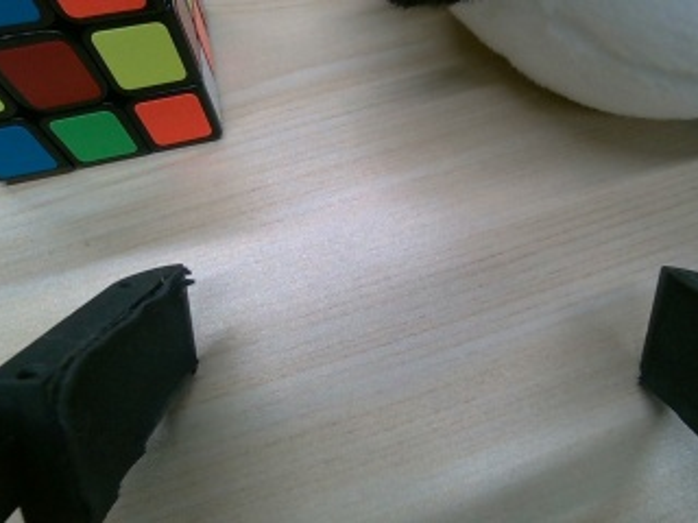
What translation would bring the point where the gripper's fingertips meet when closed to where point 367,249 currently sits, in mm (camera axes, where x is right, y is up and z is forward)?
(-12, 10, -3)

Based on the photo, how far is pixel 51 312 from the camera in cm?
10.7

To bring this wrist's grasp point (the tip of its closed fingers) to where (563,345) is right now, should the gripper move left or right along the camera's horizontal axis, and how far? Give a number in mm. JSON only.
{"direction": "right", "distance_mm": 29}

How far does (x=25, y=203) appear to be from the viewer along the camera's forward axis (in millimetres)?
121

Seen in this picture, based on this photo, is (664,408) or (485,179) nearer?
(664,408)

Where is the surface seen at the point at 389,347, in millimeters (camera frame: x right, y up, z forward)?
(9, -18, 99)

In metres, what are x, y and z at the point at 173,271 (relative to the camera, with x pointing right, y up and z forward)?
(-0.031, -0.002, 0.086)

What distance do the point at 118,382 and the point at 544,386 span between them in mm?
77

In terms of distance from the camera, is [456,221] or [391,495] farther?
[456,221]

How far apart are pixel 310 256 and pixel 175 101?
0.158ft

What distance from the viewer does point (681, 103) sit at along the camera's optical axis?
86 millimetres

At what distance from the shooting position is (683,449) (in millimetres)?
87

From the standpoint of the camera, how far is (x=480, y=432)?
0.09 m

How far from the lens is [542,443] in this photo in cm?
8.9

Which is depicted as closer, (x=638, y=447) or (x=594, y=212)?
(x=638, y=447)

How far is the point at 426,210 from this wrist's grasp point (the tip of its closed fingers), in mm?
20

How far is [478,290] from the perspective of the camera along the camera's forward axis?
0.339ft

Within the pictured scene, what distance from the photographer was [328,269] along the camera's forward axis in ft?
0.35

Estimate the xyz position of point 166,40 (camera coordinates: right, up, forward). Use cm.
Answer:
(-3.8, 4.6, 9.9)

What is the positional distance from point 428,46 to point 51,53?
0.10m

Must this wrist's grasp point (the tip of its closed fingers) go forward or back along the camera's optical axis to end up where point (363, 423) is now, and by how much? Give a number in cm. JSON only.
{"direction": "back", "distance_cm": 2.0}

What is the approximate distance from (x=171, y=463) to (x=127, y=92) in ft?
0.26

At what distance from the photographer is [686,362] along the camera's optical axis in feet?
0.24

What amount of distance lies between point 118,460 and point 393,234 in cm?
7.0

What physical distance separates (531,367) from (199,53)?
0.10 m
